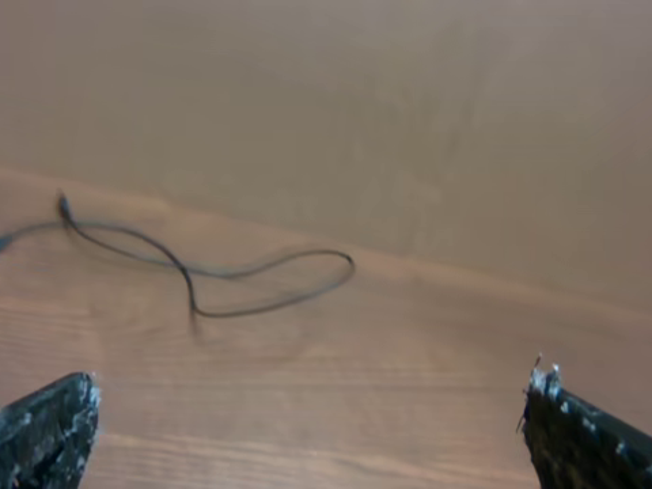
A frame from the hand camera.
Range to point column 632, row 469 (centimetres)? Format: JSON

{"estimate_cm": 6.6}

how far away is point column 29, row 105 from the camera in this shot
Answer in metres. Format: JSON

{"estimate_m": 0.539}

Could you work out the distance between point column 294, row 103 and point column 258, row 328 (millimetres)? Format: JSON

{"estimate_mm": 304}

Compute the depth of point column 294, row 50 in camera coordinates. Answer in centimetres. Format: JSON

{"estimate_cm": 55.2}

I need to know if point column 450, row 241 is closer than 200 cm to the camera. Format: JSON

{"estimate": true}

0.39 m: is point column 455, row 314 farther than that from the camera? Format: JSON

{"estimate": true}

